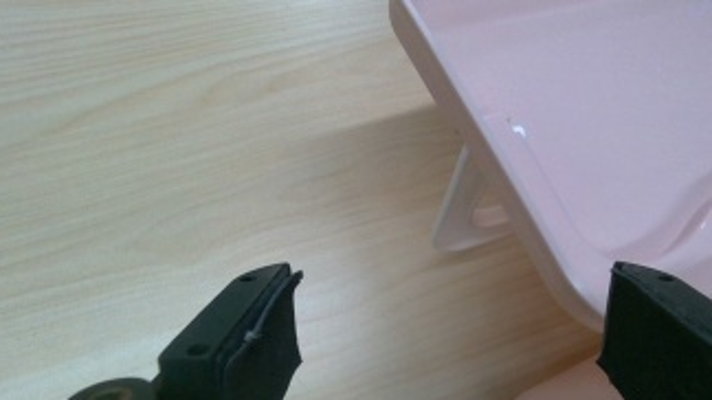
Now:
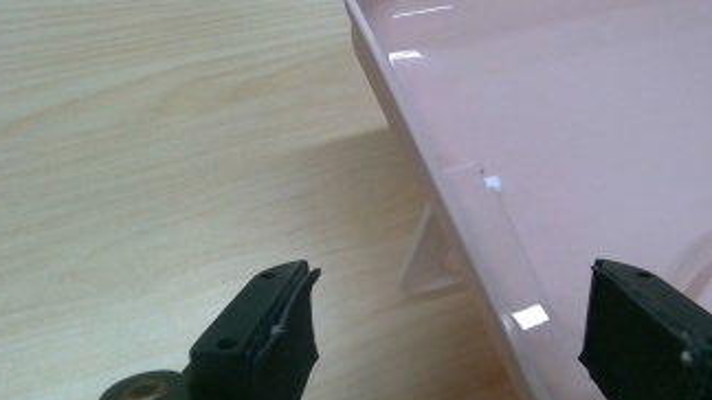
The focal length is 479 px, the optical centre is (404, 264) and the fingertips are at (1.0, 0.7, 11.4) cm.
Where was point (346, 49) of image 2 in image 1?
[370, 44]
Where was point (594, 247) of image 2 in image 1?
[609, 191]
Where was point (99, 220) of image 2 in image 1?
[158, 197]
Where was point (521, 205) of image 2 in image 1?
[545, 149]
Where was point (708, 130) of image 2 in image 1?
[705, 92]
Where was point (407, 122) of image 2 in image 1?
[450, 78]
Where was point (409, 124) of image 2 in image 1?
[452, 79]
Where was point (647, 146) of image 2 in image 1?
[650, 105]
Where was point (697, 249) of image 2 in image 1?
[698, 186]
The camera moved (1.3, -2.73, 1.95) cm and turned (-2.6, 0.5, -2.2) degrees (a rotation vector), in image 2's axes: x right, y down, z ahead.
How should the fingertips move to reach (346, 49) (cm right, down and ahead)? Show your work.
In image 1: (370, 44)
Lens distortion: small
With the camera's turn undone = (370, 44) rotated by (2.6, -0.5, 2.2) degrees = (374, 16)
Parallax in y = 16 - 49 = -33 px
Pixels from centre = 16 - 264 = -248 px
Depth = (focal length · move down - pixels from centre · move ahead) / parallax = (479 · (-2.73) - (-248) · 1.95) / (-33) = (-1307.67 - (-483.6)) / (-33) = -824.07 / (-33) = 25.0 cm
Right of the camera = (x - centre x) · depth / focal length = (346 - 404) · 25.0 / 479 = -3.0 cm
Down from the camera = (y - centre y) · depth / focal length = (49 - 264) · 25.0 / 479 = -11.2 cm
From the fingertips = (right, down, depth) - fingertips = (-3.0, -11.2, 25.0) - (1.0, 0.7, 11.4) = (-4.0, -11.9, 13.6) cm
If I closed now, would that point be between the fingertips? no
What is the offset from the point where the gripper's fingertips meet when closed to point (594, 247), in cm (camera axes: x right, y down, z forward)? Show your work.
In image 1: (609, 191)
Lens distortion: small
With the camera's turn undone = (609, 191) rotated by (2.6, -0.5, 2.2) degrees = (609, 177)
Parallax in y = 177 - 247 = -70 px
Pixels from centre = 177 - 264 = -87 px
Depth = (focal length · move down - pixels from centre · move ahead) / parallax = (479 · (-2.73) - (-87) · 1.95) / (-70) = (-1307.67 - (-169.65)) / (-70) = -1138.02 / (-70) = 16.3 cm
Right of the camera = (x - centre x) · depth / focal length = (594 - 404) · 16.3 / 479 = 6.5 cm
Down from the camera = (y - centre y) · depth / focal length = (247 - 264) · 16.3 / 479 = -0.6 cm
From the fingertips = (right, down, depth) - fingertips = (6.5, -0.6, 16.3) - (1.0, 0.7, 11.4) = (5.5, -1.3, 4.9) cm
If I closed now, would that point be between the fingertips? no
